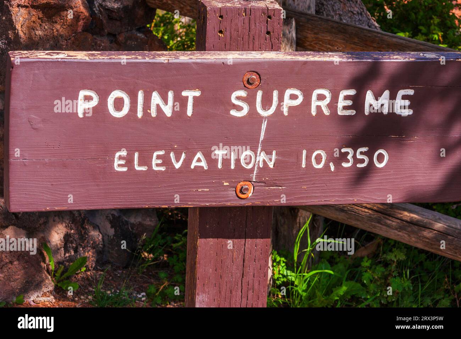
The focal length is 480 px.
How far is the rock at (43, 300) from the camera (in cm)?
353.7
